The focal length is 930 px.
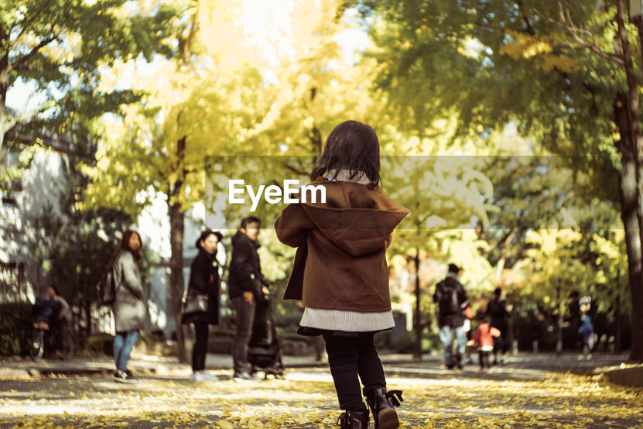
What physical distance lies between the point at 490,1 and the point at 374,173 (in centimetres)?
991

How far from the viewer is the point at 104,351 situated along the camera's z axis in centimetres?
2237

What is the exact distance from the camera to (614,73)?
1417cm

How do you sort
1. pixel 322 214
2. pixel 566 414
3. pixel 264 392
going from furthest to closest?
pixel 264 392 → pixel 566 414 → pixel 322 214

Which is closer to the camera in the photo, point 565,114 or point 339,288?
point 339,288

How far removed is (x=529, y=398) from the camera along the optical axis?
362 inches

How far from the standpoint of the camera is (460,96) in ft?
51.4

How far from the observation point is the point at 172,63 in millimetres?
18123

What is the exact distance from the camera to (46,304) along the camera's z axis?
20759 millimetres

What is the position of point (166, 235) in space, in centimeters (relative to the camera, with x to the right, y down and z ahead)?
(-569, 75, 3459)

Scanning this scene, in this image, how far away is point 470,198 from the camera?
69.7ft

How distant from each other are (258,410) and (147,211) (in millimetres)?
19461

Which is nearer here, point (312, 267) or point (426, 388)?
point (312, 267)

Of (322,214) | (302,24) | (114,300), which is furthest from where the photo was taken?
(302,24)

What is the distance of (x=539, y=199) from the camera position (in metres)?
33.9

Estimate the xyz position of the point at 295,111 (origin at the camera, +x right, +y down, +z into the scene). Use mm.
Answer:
(-530, -2078, 18876)

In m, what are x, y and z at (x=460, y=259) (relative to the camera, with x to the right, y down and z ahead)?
(3.34, 1.07, 22.29)

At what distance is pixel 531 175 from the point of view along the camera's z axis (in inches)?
1366

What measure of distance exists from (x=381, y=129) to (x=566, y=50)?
20.2 feet

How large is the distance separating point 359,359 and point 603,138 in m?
10.5

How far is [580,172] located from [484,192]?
5.37m

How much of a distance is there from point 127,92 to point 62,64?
1.03m

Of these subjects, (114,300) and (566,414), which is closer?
(566,414)
